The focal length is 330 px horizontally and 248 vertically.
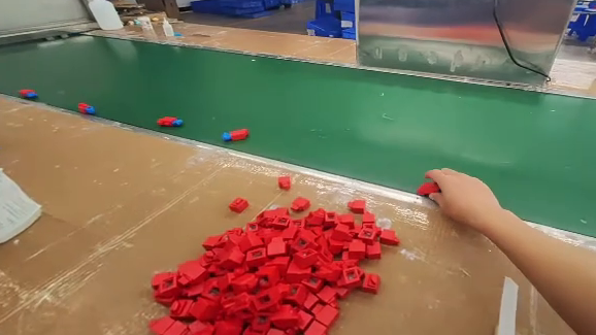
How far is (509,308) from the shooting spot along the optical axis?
36.7cm

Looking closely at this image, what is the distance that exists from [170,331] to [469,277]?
0.322 m

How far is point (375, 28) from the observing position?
893mm

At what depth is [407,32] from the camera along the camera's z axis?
2.823ft

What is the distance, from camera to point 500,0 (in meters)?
0.647

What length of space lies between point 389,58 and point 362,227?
2.500 feet

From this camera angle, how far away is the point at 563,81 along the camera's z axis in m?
0.832

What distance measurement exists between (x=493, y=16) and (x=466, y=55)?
0.165m

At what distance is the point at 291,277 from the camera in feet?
1.356

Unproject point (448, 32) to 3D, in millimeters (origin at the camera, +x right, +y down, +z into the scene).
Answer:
(416, -501, 793)

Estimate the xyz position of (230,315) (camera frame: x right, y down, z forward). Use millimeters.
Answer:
(-58, 188, 404)

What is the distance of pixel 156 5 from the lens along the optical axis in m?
5.068

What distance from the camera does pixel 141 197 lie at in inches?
24.86

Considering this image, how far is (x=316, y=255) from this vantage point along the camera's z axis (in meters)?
0.423

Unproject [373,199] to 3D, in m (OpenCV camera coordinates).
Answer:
(0.117, 0.065, 0.523)
